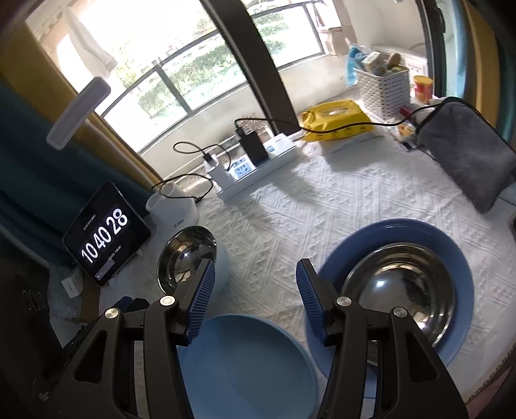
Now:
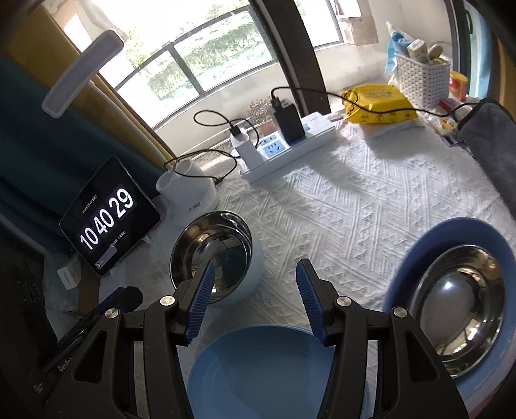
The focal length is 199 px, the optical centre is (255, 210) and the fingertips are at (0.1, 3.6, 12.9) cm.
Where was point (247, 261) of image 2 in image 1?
[215, 266]
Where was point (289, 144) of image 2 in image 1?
[255, 165]
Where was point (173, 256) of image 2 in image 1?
[159, 265]
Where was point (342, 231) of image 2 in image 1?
[296, 238]
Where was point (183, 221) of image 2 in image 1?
[168, 235]
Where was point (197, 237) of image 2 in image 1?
[178, 247]
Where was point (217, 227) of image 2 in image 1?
[192, 239]
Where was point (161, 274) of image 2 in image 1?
[152, 281]
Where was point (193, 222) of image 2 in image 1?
[175, 236]
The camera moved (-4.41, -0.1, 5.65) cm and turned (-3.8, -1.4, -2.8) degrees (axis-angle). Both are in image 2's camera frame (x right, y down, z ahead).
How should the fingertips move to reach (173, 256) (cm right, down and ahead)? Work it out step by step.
Match in image 1: (159, 265)
Lens distortion: too large to triangulate
Depth ≈ 24.2 cm
Right of the camera ≈ -10.9 cm
Down from the camera ≈ 6.1 cm
From the fingertips = (right, down, depth) − fingertips = (-10.9, 6.1, 24.2) − (0.1, 3.6, 12.9) = (-11.0, 2.5, 11.3) cm
Between the fingers? no
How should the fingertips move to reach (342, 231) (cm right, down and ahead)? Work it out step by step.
Match in image 1: (296, 238)
Lens distortion: too large to triangulate
Depth ≈ 23.7 cm
Right of the camera ≈ 11.2 cm
Down from the camera ≈ 2.7 cm
From the fingertips = (right, down, depth) − fingertips = (11.2, 2.7, 23.7) − (0.1, 3.6, 12.9) = (11.1, -0.9, 10.8) cm
Between the fingers? no
